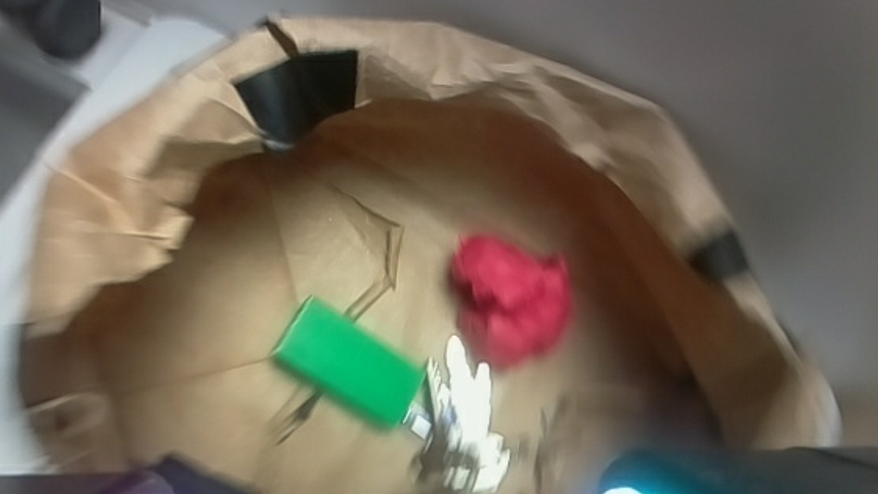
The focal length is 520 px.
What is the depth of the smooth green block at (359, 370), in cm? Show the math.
Actual span ≈ 6.1 cm
Edge pixels: (290, 326), (410, 403)
Apparent span = √((410 - 290)² + (403 - 326)²) = 143 px
Depth = focal length · actual span / apparent span = 520 · 6.1 / 143 = 22.2 cm
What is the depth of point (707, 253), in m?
0.162
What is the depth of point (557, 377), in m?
0.233
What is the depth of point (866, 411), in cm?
22.1
